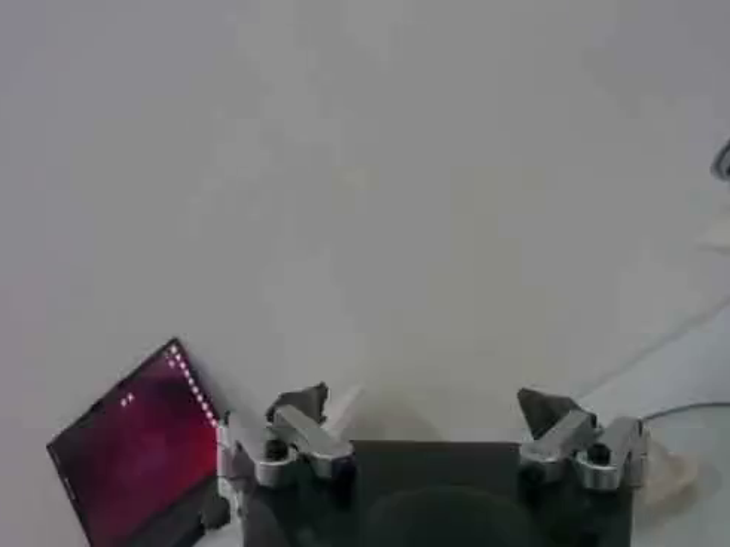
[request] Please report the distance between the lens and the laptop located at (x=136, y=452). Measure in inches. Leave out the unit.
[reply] 36.2
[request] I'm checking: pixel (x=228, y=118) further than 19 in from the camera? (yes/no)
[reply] Yes
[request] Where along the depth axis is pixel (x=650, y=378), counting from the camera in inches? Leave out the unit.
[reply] 23.8
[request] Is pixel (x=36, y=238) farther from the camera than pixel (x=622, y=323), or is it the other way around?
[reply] pixel (x=36, y=238)
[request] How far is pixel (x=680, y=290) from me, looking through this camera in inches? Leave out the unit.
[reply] 24.6
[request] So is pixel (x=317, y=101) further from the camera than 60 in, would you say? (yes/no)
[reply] No
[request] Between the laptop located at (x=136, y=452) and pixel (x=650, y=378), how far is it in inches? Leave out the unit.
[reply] 34.1
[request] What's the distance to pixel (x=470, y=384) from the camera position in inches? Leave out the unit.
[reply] 29.3
